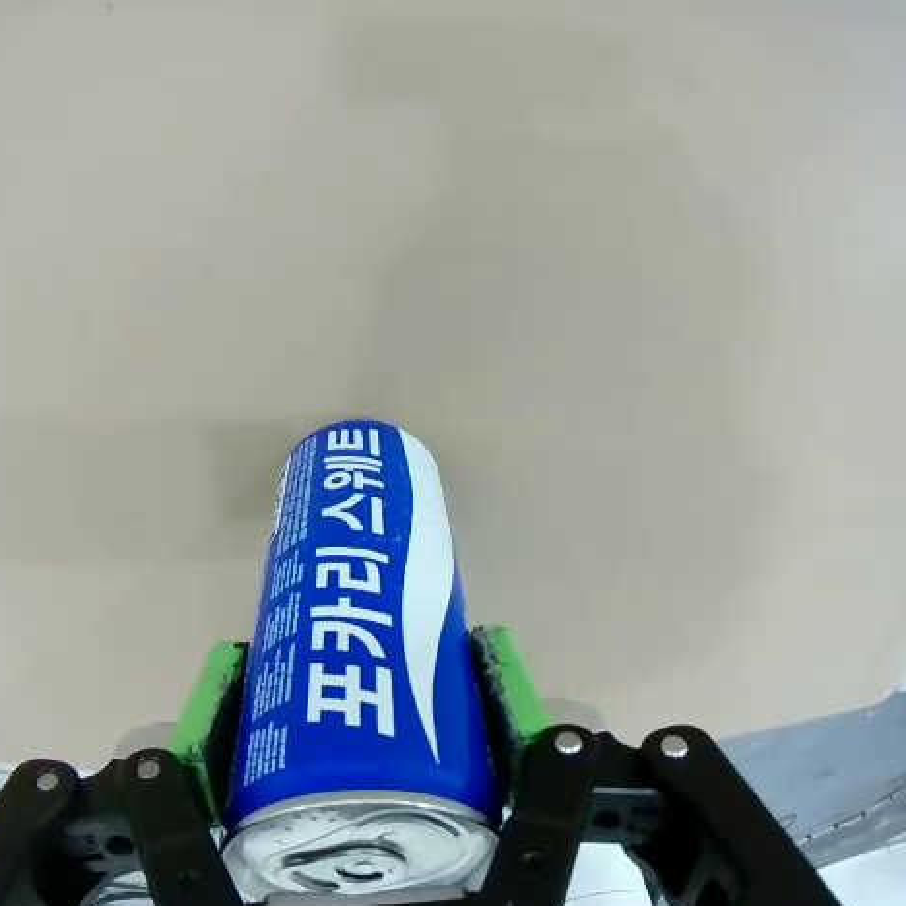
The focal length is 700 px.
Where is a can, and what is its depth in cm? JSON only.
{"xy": [363, 775], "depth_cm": 9.4}
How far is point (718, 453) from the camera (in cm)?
22.9
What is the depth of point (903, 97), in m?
0.164
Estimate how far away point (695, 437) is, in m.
0.225
